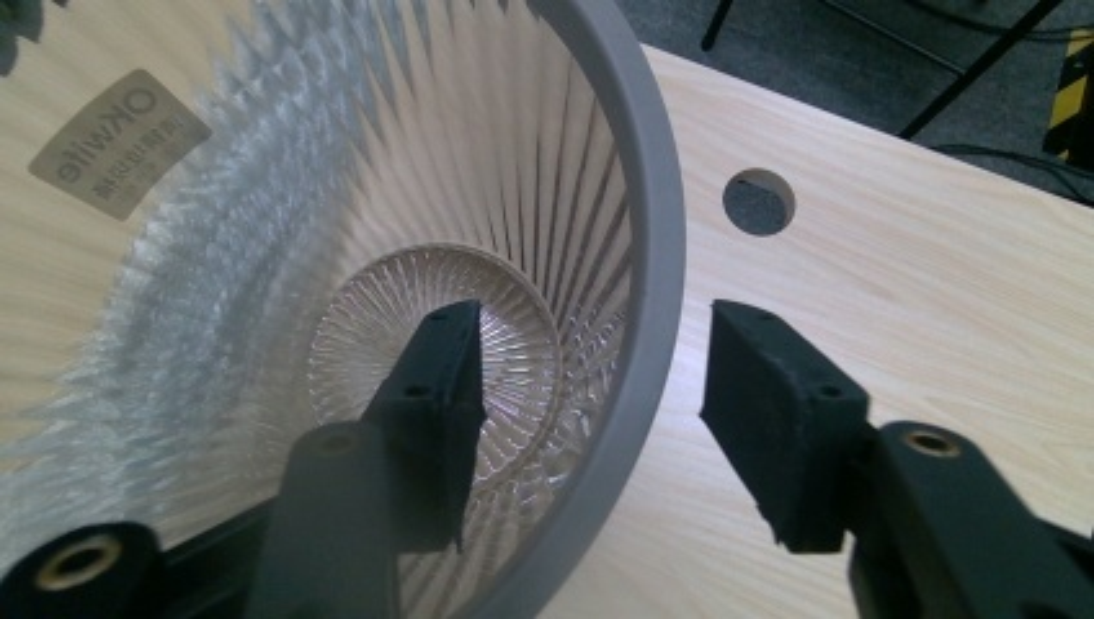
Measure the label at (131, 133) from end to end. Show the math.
Real span ~ 4.9 cm
Edge pixels: (72, 195), (171, 93)
Span in pixels = sqrt((171 - 72)**2 + (195 - 93)**2) = 142 px
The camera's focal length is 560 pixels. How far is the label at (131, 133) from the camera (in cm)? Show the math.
Depth = focal length * real span / span in pixels = 560 * 4.9 / 142 = 19.3 cm
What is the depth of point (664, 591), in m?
0.33
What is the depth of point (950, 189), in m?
0.39
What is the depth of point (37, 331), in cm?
19.0
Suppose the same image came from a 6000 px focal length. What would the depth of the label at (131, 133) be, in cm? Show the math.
Depth = focal length * real span / span in pixels = 6000 * 4.9 / 142 = 207.0 cm
